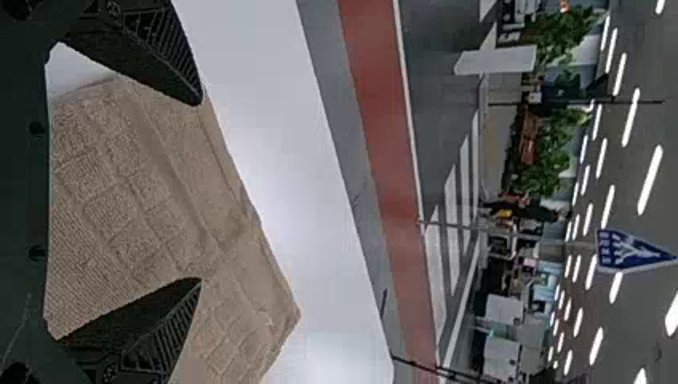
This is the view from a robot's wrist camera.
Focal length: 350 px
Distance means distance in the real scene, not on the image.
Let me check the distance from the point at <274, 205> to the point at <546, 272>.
10768 mm.
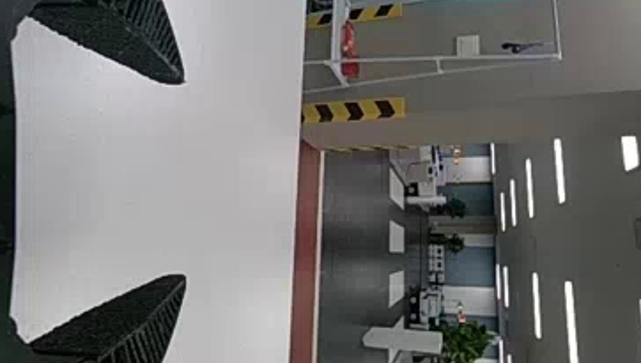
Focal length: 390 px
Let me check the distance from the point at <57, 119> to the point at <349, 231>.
3941 mm.
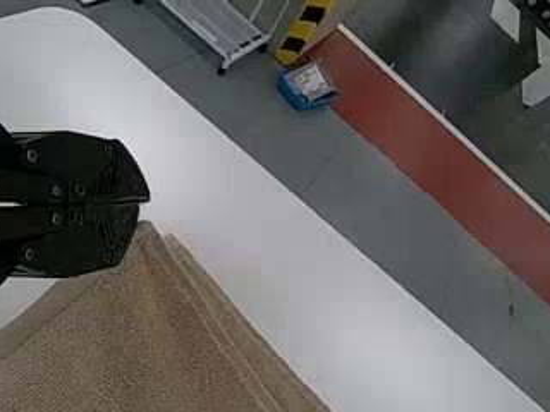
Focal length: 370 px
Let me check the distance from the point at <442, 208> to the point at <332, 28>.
1341 mm.
